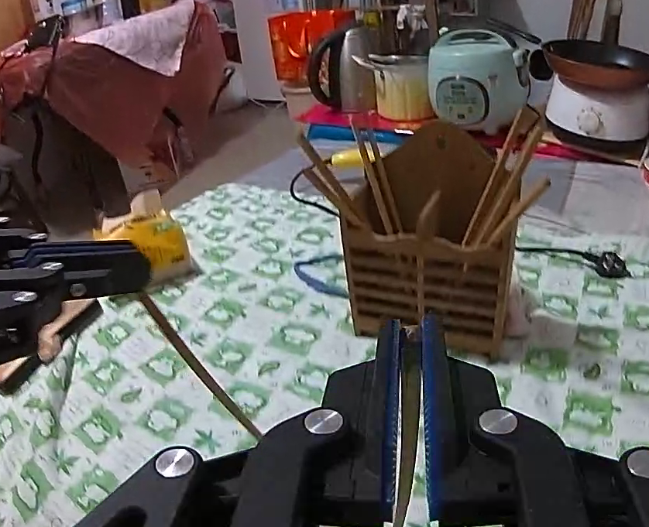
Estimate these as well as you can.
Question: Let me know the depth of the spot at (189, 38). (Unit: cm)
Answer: 183.4 centimetres

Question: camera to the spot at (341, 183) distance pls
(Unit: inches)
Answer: 32.2 inches

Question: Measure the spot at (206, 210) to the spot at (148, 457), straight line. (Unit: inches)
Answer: 18.8 inches

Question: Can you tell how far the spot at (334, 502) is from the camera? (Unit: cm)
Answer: 7.1 centimetres

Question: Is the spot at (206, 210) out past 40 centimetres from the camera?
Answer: Yes

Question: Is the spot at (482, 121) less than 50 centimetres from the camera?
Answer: No

